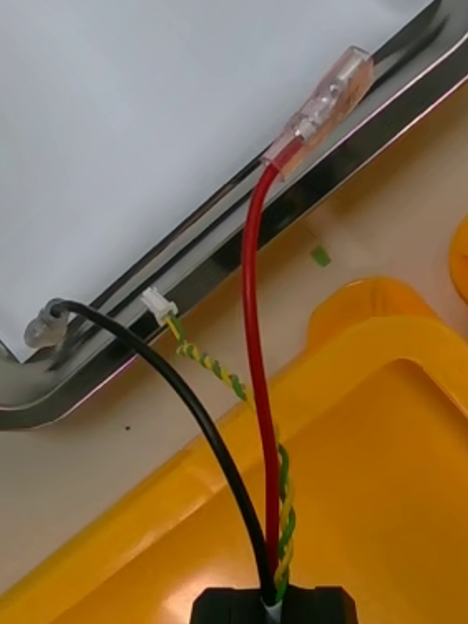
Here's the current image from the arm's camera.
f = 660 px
the surface at (452, 558) depth value: 29 cm
the surface at (170, 588) ↔ the surface at (281, 92) distance: 23 cm
viewer distance to the surface at (22, 233): 26 cm
distance from camera to the surface at (281, 92): 23 cm
further back: the surface at (175, 238) or the surface at (170, 588): The surface at (170, 588)
depth reading for the surface at (404, 161): 24 cm
